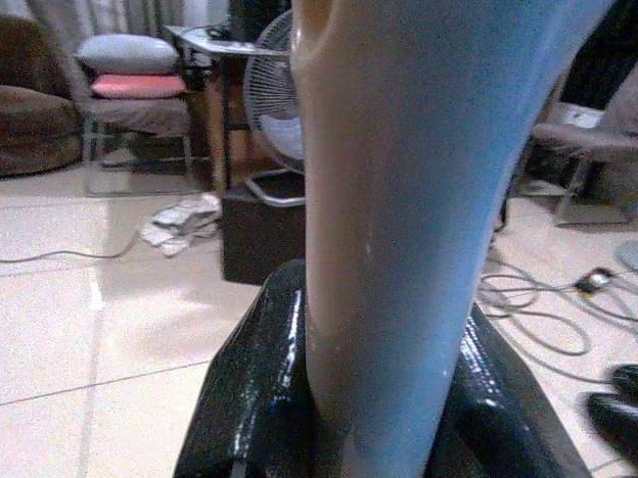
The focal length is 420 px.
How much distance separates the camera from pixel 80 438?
0.81m

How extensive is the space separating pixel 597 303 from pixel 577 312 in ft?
0.34

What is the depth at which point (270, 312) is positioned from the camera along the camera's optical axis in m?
0.07

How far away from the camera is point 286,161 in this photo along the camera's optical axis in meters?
1.10

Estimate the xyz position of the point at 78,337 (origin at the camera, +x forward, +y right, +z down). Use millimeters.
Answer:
(1022, -588, 241)

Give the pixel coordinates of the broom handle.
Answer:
[400,196]

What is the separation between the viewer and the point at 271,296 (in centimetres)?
7.0

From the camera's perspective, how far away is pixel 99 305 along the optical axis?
1.12 m

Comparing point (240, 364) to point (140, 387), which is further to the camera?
point (140, 387)

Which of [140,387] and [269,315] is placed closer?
[269,315]

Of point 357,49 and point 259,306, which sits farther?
point 259,306

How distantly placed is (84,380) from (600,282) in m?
1.52

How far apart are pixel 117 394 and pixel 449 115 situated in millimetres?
1021

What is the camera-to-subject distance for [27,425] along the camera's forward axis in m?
0.83

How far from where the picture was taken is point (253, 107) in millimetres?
1021

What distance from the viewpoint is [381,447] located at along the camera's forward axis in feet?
0.19

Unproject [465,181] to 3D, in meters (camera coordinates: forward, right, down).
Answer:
(0.050, 0.018, -0.007)
